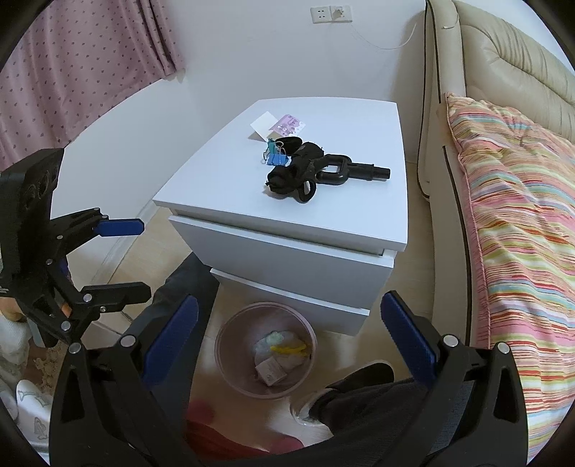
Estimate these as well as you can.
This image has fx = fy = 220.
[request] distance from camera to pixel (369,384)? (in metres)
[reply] 0.435m
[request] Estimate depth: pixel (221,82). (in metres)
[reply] 0.998m
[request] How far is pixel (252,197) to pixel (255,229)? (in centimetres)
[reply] 4.1cm
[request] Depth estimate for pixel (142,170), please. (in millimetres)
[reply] 976mm
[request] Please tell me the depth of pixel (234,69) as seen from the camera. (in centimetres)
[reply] 91.0cm
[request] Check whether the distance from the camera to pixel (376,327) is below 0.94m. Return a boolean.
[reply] true
